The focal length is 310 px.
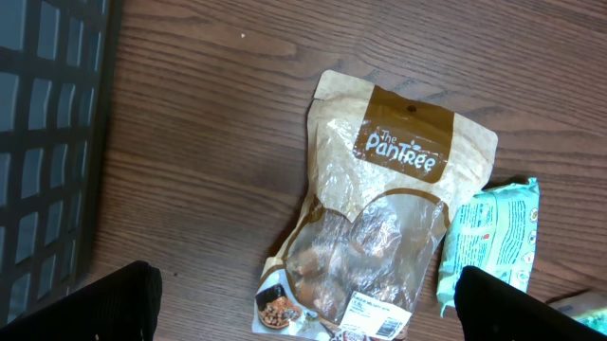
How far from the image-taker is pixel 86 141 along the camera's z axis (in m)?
0.211

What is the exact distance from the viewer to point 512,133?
0.883 ft

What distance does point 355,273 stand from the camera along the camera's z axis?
0.246m

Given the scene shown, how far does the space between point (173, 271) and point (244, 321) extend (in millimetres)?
80

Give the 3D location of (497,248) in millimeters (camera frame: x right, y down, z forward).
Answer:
(163, 65, 258)

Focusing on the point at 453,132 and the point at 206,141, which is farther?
the point at 206,141

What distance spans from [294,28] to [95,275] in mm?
274

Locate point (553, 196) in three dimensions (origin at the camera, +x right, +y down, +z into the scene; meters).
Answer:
(0.229, 0.023, 0.280)

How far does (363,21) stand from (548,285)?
303 mm

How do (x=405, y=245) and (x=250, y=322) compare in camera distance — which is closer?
(x=405, y=245)

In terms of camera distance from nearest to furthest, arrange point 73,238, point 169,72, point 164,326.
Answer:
1. point 73,238
2. point 169,72
3. point 164,326

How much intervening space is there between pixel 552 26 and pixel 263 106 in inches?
9.96

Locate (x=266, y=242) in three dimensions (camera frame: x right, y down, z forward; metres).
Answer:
(-0.033, 0.063, 0.274)

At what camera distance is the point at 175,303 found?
10.98 inches

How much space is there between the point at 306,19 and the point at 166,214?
20.2 centimetres

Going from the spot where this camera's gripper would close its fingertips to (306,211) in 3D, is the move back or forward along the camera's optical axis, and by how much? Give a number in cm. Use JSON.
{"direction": "forward", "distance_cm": 15.4}

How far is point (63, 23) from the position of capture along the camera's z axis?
0.164 m

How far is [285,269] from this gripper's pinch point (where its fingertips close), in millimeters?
165

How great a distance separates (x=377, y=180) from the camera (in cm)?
23.7

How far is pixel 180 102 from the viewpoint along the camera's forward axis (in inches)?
9.92

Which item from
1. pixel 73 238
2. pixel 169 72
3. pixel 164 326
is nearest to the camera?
pixel 73 238

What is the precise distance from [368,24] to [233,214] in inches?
7.69

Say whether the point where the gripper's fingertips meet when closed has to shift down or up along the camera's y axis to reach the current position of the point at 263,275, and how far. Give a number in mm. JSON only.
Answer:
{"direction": "down", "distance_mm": 53}

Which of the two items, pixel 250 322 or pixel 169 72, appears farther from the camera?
pixel 250 322

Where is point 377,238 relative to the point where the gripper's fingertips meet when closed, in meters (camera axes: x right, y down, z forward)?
(0.058, 0.019, 0.146)

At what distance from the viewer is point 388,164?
234 mm

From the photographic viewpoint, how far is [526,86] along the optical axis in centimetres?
26.4
